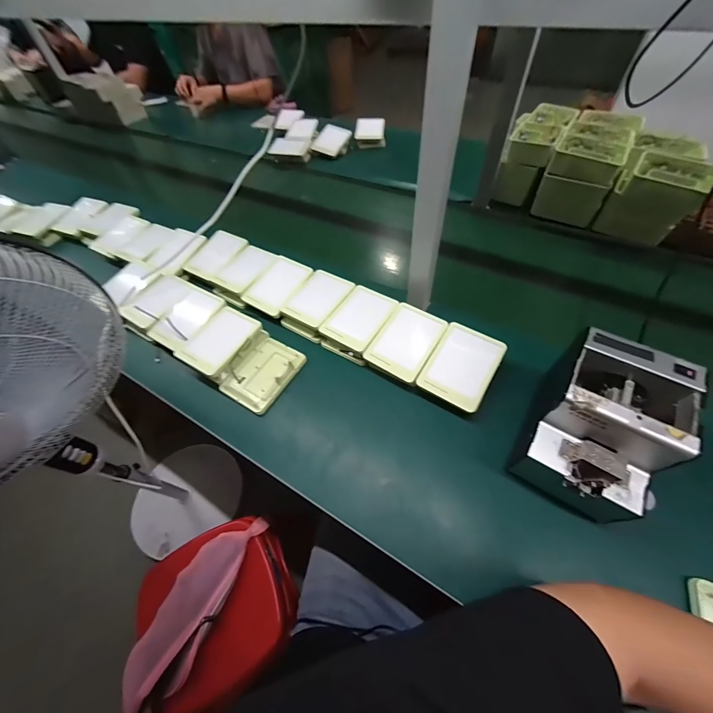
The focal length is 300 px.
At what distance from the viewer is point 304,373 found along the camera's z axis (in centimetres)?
55.8

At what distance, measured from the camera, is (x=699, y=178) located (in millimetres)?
603

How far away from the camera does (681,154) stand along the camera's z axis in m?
0.66

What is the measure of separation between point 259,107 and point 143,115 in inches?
20.52

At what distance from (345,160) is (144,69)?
64.62 inches

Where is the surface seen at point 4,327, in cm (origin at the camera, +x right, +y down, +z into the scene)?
(-42.2, -3.4, 36.3)

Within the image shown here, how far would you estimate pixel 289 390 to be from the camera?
0.54 m

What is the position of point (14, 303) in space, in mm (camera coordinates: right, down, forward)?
(-422, -66, 373)

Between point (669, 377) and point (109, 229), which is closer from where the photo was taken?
point (669, 377)

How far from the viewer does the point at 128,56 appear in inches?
66.33

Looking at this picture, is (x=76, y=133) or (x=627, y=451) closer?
(x=627, y=451)

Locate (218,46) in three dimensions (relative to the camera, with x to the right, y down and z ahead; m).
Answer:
(-0.645, -1.445, 1.411)

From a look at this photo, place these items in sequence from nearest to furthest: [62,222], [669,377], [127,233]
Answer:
[669,377] < [127,233] < [62,222]

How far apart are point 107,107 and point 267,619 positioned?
1.96 m

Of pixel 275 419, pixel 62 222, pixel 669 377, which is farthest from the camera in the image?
pixel 62 222

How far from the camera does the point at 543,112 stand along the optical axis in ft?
2.74

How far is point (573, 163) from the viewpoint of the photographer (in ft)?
2.21

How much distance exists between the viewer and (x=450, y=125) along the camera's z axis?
1.235 ft

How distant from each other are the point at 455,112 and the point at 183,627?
90.4 cm

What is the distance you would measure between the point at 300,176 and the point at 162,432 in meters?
1.23

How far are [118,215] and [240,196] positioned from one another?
0.33 meters

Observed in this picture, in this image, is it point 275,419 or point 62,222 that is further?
point 62,222

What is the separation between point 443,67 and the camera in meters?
0.34
